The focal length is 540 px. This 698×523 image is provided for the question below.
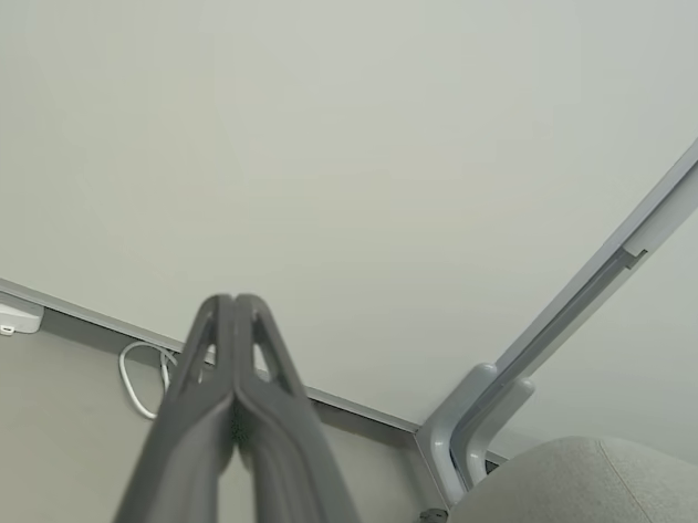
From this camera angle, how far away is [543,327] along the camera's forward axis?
91.0 centimetres

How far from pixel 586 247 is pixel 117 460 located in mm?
714

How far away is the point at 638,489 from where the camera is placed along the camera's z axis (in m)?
0.595

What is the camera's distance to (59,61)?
0.569 meters

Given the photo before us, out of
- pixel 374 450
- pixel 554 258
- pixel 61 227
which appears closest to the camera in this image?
pixel 61 227

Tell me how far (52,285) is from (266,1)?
0.471 m

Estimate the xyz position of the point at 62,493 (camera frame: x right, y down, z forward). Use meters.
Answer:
(-0.329, 0.272, 0.572)

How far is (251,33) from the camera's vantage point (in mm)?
603

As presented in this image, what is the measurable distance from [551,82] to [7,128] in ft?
2.163

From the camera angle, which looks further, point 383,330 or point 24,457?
point 383,330

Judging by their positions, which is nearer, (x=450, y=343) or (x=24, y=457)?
(x=24, y=457)

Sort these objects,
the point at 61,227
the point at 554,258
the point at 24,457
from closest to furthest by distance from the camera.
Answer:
the point at 24,457 → the point at 61,227 → the point at 554,258

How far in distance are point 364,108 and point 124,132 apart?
0.293 meters

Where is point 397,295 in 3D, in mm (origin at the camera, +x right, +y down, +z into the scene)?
(70, 51, 823)

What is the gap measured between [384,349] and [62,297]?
1.624 feet

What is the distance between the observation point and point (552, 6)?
2.158ft

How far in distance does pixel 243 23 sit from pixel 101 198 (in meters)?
0.280

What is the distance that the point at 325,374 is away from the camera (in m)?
0.874

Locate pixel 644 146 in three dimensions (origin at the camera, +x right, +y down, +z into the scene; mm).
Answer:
(377, -149, 774)

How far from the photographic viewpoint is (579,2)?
662mm

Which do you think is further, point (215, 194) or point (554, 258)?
point (554, 258)

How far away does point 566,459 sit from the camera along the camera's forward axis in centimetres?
65.5

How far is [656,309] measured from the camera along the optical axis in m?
0.923
